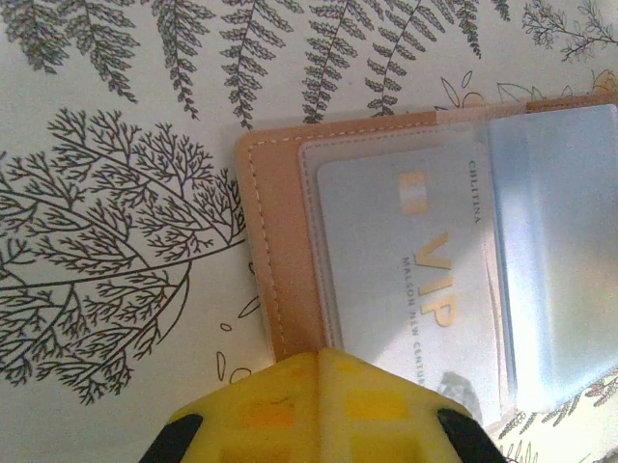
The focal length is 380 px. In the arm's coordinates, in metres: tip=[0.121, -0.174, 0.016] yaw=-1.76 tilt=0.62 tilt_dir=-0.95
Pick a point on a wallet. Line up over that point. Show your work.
Wallet: at (436, 245)
Spot straight below the gripper: (310, 362)
Offset right in the picture ~ 0.034 m
Offset up in the picture ~ 0.030 m
Picture right, in the arm's axes = (cos(yaw), sin(yaw)) = (cos(-1.76), sin(-1.76)) = (-0.188, -0.982)
Picture up, in the arm's axes = (-sin(yaw), cos(yaw)) = (0.982, -0.188)
Move = offset right * picture right + offset up * picture up = 0.034 * (-0.188, -0.982) + 0.030 * (0.982, -0.188) = (0.023, -0.039) m
Goal = tip + move = (0.121, -0.174) + (0.023, -0.039) = (0.144, -0.213) m
Length of the move = sqrt(0.023**2 + (-0.039)**2) = 0.045 m
Lined up to begin with (within 0.02 m)? 0.045 >= 0.02, so no
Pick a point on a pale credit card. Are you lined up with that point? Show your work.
Pale credit card: at (408, 216)
Spot straight below the gripper: (310, 362)
Offset right in the picture ~ 0.024 m
Offset up in the picture ~ 0.038 m
Picture right, in the arm's axes = (cos(yaw), sin(yaw)) = (cos(-1.76), sin(-1.76)) = (-0.188, -0.982)
Picture up, in the arm's axes = (-sin(yaw), cos(yaw)) = (0.982, -0.188)
Move = offset right * picture right + offset up * picture up = 0.024 * (-0.188, -0.982) + 0.038 * (0.982, -0.188) = (0.033, -0.031) m
Goal = tip + move = (0.121, -0.174) + (0.033, -0.031) = (0.154, -0.205) m
Length of the move = sqrt(0.033**2 + (-0.031)**2) = 0.045 m
Lined up (within 0.02 m)? 0.045 >= 0.02, so no
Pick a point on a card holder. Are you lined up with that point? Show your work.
Card holder: at (277, 161)
Spot straight below the gripper: (310, 362)
Offset right in the picture ~ -0.011 m
Offset up in the picture ~ 0.051 m
Picture right, in the arm's axes = (cos(yaw), sin(yaw)) = (cos(-1.76), sin(-1.76)) = (-0.188, -0.982)
Picture up, in the arm's axes = (-sin(yaw), cos(yaw)) = (0.982, -0.188)
Move = offset right * picture right + offset up * picture up = -0.011 * (-0.188, -0.982) + 0.051 * (0.982, -0.188) = (0.052, 0.001) m
Goal = tip + move = (0.121, -0.174) + (0.052, 0.001) = (0.173, -0.173) m
Length of the move = sqrt(0.052**2 + 0.001**2) = 0.052 m
Lined up (within 0.02 m)? 0.052 >= 0.02, so no
